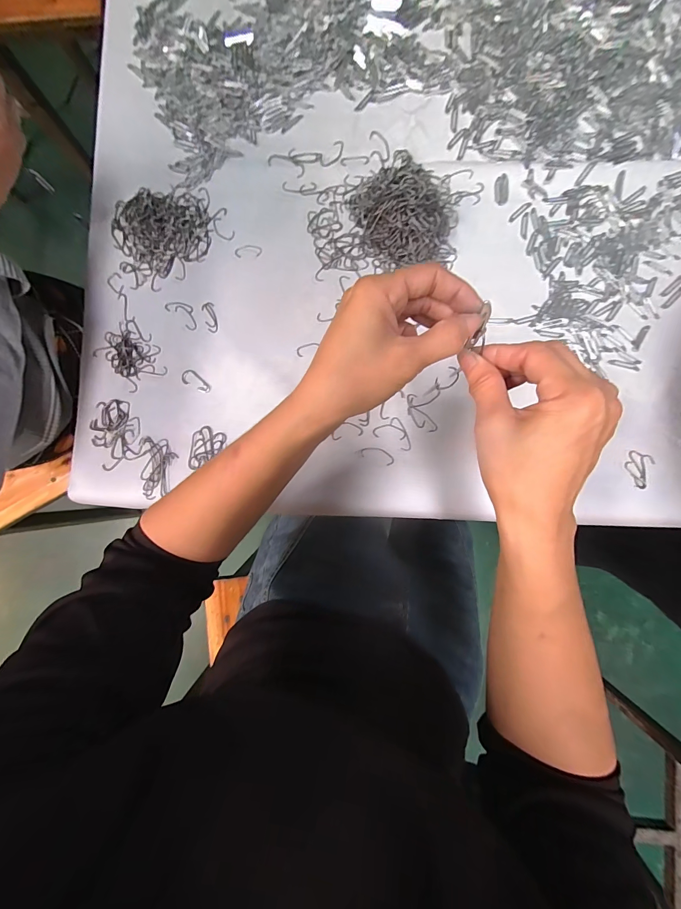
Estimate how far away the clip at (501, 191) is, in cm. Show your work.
Opposite edges: (502, 173), (501, 206)
True size ≈ 3.8 cm
Apparent size = sqrt((502 - 501)^2 + (206 - 173)^2) = 33 px
Focal length ≈ 340 px
Distance = focal length * true size / apparent size = 340 * 3.8 / 33 = 39.2 cm
